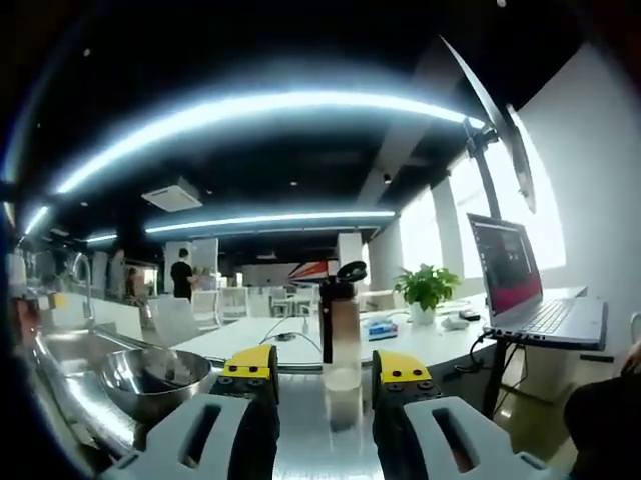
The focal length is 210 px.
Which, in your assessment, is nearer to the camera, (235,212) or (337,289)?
(337,289)

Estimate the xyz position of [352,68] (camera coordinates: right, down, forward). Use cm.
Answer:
(21.8, -180.9, 156.7)

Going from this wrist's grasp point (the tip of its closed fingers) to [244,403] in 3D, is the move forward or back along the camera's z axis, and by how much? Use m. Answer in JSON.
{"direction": "back", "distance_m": 0.074}

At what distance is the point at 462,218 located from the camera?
2950 mm

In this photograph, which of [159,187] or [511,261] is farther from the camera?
[159,187]

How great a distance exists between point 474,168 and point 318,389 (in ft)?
11.485

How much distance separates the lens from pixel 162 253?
13.862 ft

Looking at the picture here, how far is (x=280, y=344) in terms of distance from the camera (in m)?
0.827

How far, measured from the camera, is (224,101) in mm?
1647

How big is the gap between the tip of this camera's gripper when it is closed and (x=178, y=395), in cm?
22.2

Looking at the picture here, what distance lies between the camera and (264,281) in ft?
18.254

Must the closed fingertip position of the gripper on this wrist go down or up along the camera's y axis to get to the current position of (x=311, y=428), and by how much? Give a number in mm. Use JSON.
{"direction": "down", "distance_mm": 200}

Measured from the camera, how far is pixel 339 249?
6054 millimetres

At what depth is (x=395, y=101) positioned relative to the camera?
1.802 meters

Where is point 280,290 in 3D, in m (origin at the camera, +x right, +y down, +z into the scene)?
(-1.403, 1.230, 5.839)

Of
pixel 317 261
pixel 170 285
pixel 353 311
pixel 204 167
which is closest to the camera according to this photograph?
pixel 353 311

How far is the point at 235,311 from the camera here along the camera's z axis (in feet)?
9.656

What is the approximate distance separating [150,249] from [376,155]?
5636mm

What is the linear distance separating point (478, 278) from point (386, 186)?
2526 mm

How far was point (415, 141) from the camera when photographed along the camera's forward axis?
2719 mm

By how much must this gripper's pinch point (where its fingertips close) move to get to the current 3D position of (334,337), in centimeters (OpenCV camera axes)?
(-0.5, 10.2, 21.9)

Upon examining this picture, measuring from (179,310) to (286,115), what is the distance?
2.352 meters

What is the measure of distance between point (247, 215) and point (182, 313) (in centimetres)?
341.1

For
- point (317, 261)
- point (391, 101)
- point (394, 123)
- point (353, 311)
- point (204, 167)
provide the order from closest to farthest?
point (353, 311)
point (391, 101)
point (394, 123)
point (204, 167)
point (317, 261)

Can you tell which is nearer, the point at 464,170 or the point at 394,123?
the point at 394,123

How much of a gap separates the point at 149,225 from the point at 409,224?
250.83 inches

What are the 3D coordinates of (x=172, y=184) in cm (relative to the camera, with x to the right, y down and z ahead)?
(-255.2, -102.0, 263.1)
